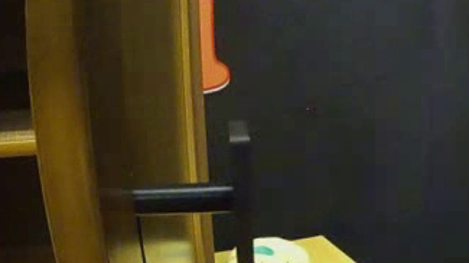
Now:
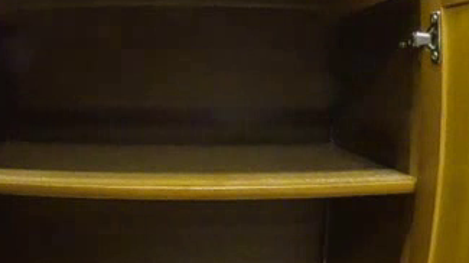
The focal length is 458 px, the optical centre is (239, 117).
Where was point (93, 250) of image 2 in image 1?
out of view
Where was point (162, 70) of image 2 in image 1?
out of view
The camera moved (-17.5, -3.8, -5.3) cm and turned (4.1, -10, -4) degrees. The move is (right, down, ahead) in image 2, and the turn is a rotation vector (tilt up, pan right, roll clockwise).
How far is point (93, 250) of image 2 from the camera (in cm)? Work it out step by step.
In image 1: out of view, so can't triangulate
Depth ≈ 84.0 cm
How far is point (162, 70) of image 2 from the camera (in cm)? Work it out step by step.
In image 1: out of view, so can't triangulate
Depth ≈ 79.4 cm
